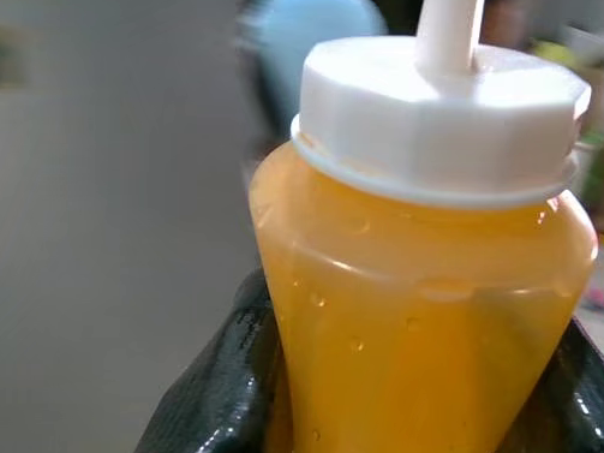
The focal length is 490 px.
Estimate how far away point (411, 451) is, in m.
0.07
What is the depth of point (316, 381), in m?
0.06
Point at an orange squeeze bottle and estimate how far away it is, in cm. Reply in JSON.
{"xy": [417, 341], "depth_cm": 5.6}
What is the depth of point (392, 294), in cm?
5.4
